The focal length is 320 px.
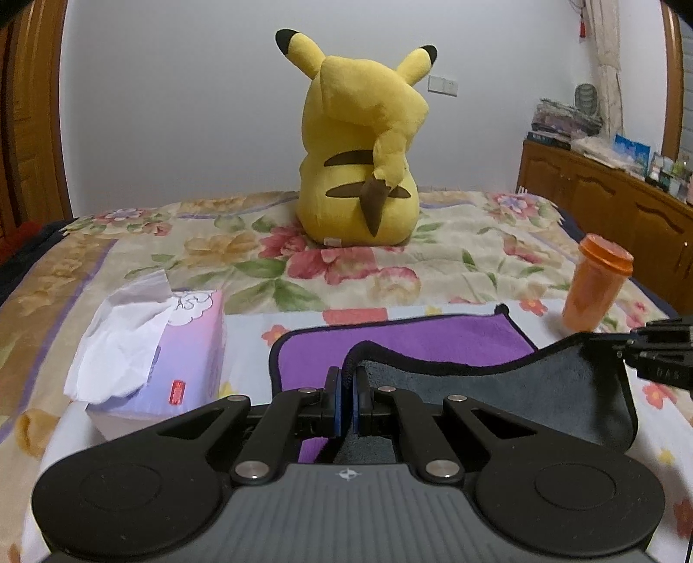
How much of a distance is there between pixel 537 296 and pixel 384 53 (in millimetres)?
1352

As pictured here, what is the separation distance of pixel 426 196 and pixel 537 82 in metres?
1.391

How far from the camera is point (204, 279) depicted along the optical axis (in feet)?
1.487

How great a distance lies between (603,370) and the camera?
0.209m

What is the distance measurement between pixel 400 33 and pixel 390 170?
1.241m

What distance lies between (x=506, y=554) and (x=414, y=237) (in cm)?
62.9

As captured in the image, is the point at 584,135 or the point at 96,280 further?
the point at 584,135

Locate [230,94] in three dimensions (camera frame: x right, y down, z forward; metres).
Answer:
(-0.527, -0.906, 1.136)

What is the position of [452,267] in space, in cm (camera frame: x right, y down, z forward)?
(17.5, -5.6, 53.2)

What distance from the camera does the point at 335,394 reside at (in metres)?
0.108

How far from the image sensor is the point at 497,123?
1.450 meters

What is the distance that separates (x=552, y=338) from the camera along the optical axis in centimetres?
35.4

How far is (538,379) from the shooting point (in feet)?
0.727

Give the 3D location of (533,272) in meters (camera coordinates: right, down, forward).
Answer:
(0.354, -0.054, 0.550)

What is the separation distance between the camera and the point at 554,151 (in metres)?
1.311

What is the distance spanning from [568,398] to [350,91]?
487mm

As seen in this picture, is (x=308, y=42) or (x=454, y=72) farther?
(x=454, y=72)

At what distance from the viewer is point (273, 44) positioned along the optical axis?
41.22 inches

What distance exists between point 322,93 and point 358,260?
0.286 metres

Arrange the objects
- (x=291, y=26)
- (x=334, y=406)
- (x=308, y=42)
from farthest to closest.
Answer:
(x=291, y=26), (x=308, y=42), (x=334, y=406)

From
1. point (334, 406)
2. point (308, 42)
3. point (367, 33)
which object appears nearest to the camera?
point (334, 406)

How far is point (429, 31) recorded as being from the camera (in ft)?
3.682

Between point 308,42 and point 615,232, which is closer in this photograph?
point 308,42
